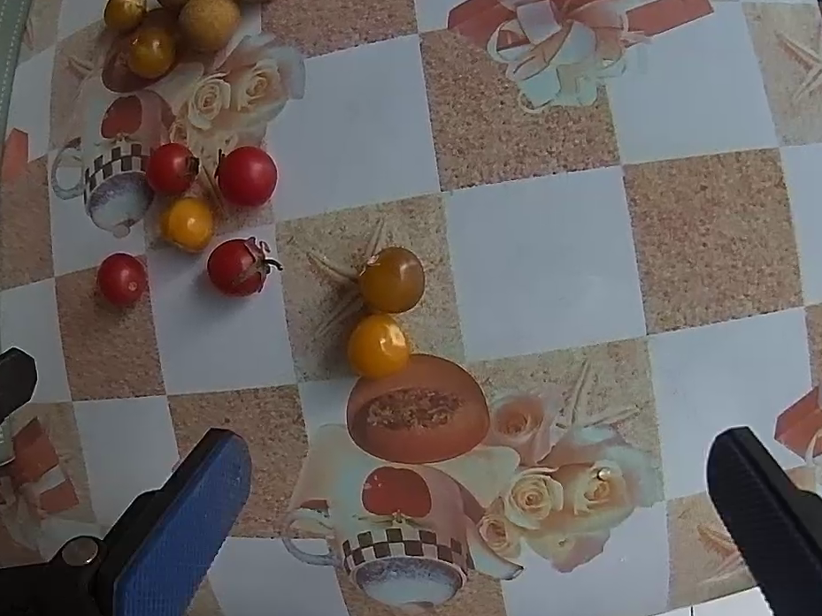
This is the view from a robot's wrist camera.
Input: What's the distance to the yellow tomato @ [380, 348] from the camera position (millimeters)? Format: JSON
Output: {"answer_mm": 181}
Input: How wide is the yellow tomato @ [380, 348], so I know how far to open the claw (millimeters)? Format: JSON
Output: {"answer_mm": 22}
